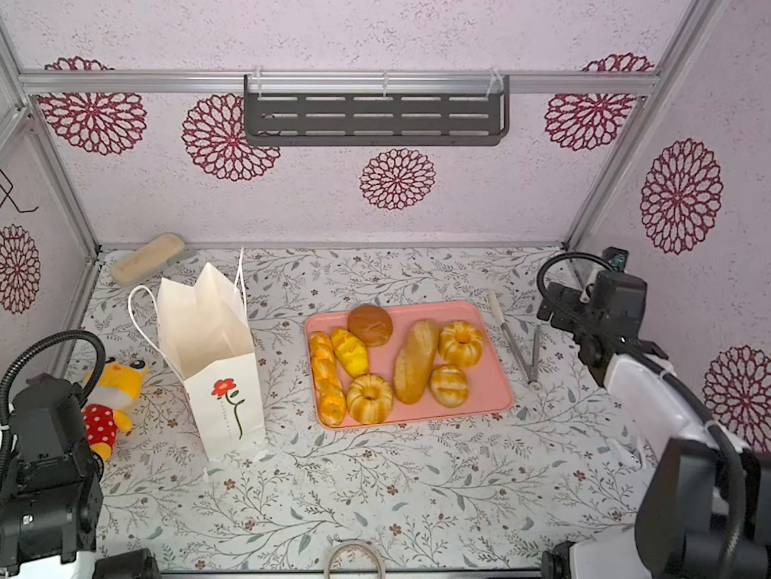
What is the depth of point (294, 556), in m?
0.808
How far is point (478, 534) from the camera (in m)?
0.827
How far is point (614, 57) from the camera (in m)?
0.934
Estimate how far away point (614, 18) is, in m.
0.885
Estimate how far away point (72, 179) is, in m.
1.125
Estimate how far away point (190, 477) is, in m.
0.890
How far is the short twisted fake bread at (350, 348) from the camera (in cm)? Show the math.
True size ≈ 10.3 cm
Endpoints: (336, 327), (365, 370)
Size in pixels = √((365 − 336)² + (370 − 327)²) = 52 px
Focal length ≈ 510 px
Distance = focal length × true size ÷ size in pixels = 510 × 10.3 ÷ 52 = 101.0 cm
